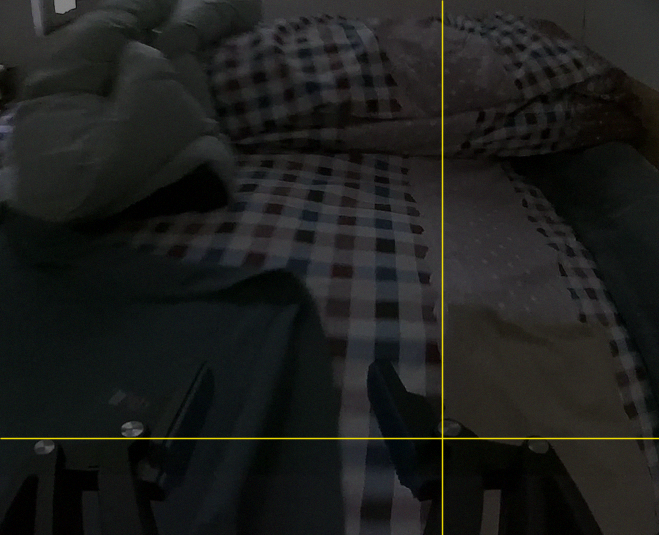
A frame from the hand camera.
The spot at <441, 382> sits 26.7 cm from the camera.
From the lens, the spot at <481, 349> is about 24.7 cm away.
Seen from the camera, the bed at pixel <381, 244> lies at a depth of 39.1 cm.
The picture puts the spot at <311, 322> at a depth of 29.0 cm.
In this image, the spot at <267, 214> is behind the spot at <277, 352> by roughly 15.2 cm.
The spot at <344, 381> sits 26.8 cm from the camera.
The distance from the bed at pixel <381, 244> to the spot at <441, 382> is 18.4 cm.
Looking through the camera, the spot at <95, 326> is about 26.1 cm away.
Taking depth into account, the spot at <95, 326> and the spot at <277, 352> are 19.5 cm apart.
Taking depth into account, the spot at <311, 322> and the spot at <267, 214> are 18.4 cm apart.
